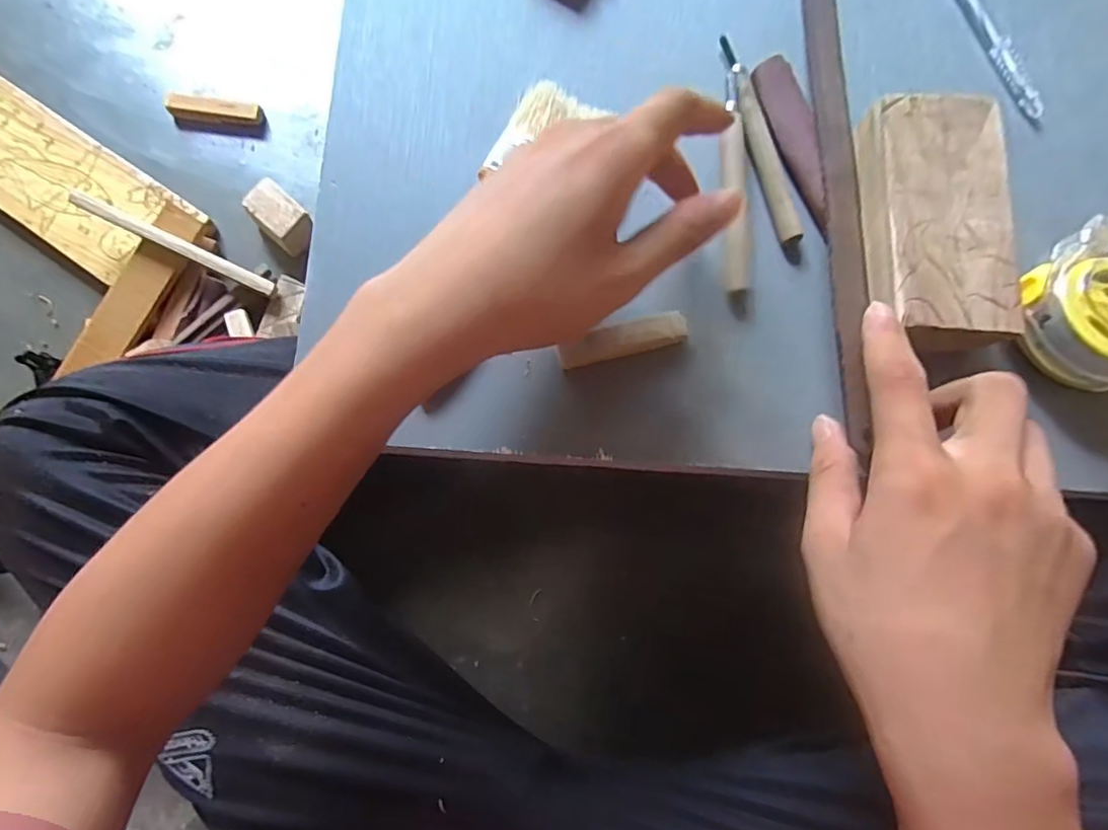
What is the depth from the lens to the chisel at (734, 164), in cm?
31.9
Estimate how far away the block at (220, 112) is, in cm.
62.0
